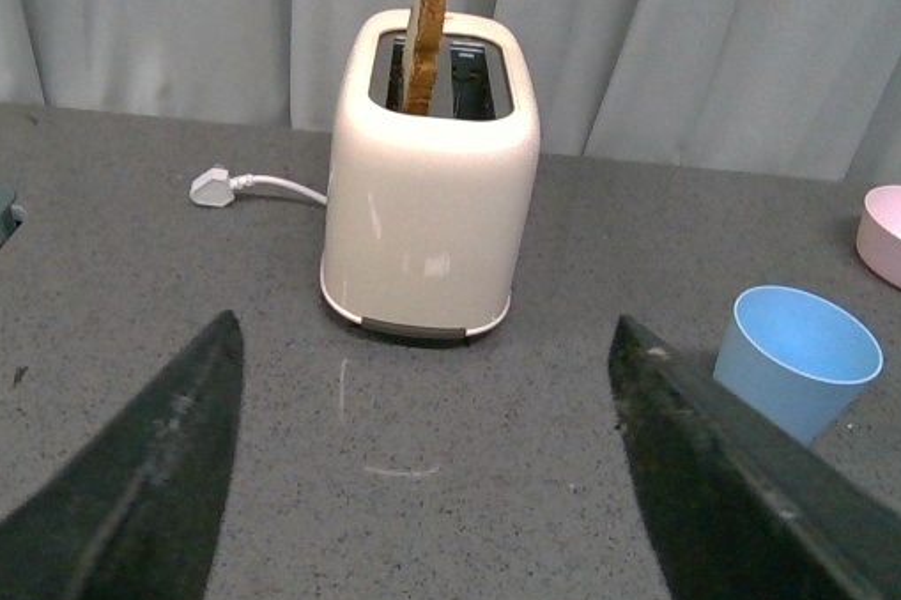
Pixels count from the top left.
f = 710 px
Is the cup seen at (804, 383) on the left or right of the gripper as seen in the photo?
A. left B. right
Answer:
B
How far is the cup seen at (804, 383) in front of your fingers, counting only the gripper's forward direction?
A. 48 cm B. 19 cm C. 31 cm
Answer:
B
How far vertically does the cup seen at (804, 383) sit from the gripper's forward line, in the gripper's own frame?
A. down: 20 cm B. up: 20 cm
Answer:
A
